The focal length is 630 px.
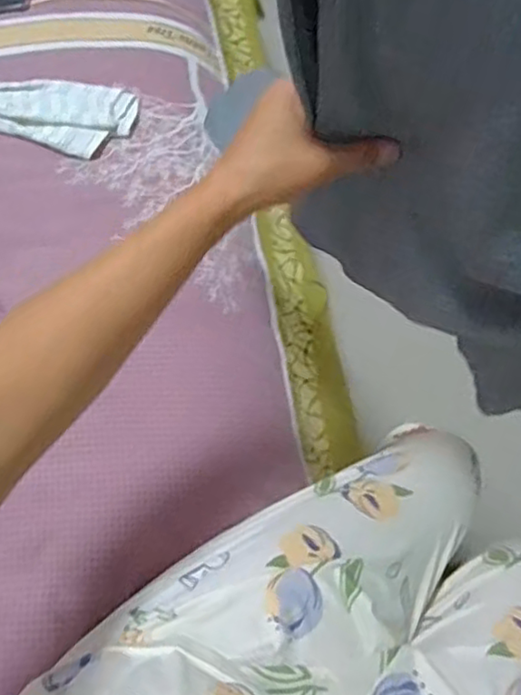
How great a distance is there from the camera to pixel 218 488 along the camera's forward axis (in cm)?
61.5

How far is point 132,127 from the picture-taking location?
0.786m

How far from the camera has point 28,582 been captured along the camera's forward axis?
0.558 metres

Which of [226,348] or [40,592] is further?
[226,348]

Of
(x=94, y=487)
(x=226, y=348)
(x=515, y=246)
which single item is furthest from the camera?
(x=226, y=348)

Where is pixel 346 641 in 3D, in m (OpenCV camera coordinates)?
(0.061, 0.223, 0.514)

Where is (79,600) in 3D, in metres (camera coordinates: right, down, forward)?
(-0.164, 0.222, 0.564)

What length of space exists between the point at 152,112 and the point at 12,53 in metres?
0.267

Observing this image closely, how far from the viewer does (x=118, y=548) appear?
583mm

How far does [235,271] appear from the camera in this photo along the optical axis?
744 millimetres

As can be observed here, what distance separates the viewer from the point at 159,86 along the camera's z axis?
1004mm

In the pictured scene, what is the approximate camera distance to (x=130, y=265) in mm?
358

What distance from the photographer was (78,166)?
753 mm

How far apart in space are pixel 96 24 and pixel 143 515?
2.416 feet

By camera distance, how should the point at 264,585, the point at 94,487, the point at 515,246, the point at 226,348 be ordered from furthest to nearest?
the point at 226,348 > the point at 94,487 > the point at 264,585 > the point at 515,246

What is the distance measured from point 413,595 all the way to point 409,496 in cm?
8.2

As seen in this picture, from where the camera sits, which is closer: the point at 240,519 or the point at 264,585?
the point at 264,585

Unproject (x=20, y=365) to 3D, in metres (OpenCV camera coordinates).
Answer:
(-0.133, 0.009, 0.332)

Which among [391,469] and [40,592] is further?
[391,469]

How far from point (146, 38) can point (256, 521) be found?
73.7cm

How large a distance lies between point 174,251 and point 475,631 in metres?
0.422

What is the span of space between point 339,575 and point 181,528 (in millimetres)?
151

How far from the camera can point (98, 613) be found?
1.846 feet
